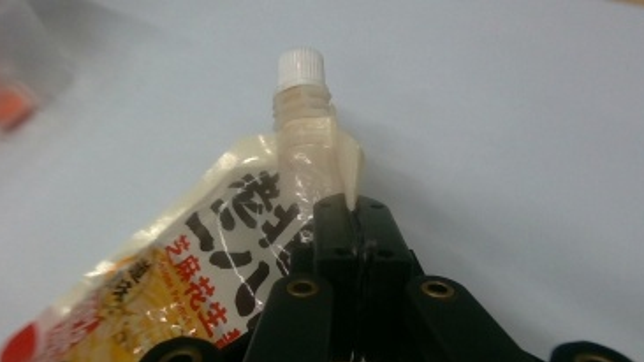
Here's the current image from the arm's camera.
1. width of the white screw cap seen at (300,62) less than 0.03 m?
Yes.
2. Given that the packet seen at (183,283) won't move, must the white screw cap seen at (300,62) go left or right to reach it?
Left.
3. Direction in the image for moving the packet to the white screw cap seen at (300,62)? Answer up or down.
Up.
